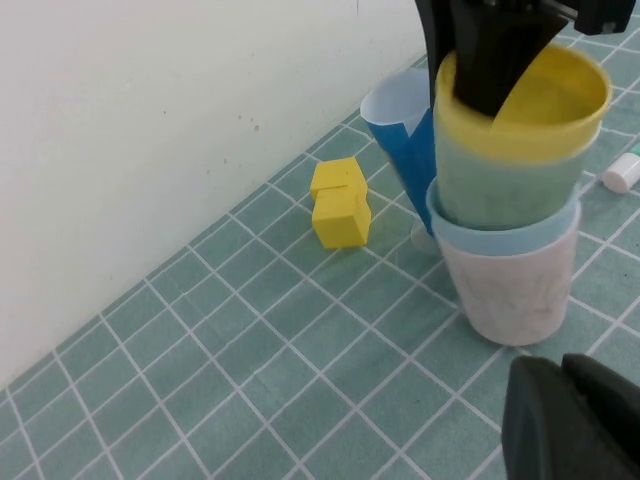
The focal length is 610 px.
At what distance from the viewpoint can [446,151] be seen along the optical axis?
11.02 inches

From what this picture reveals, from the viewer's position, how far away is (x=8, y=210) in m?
0.475

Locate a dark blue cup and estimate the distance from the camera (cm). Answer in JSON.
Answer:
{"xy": [399, 124], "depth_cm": 37.4}

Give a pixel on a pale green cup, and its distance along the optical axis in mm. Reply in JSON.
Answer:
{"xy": [505, 184], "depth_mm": 270}

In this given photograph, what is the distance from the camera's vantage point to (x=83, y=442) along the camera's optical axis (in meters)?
0.459

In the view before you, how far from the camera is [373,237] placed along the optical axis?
499mm

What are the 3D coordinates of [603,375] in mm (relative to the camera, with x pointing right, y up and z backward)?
(47, -22, -104)

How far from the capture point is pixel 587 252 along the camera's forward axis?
16.46 inches

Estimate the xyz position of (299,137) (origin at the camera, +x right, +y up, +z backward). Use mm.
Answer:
(-23, 110, -614)

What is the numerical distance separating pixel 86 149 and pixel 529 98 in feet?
1.159

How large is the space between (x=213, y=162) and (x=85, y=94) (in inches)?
5.15

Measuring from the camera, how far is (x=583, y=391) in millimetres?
98

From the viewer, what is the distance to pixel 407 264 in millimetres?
466

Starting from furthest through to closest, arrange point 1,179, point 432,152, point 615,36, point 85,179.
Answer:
1. point 615,36
2. point 85,179
3. point 1,179
4. point 432,152

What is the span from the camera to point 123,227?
54.1 cm

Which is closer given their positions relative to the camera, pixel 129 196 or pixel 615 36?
pixel 129 196

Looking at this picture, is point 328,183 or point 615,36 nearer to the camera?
point 328,183

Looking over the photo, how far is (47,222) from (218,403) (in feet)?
0.681

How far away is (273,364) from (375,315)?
83 mm
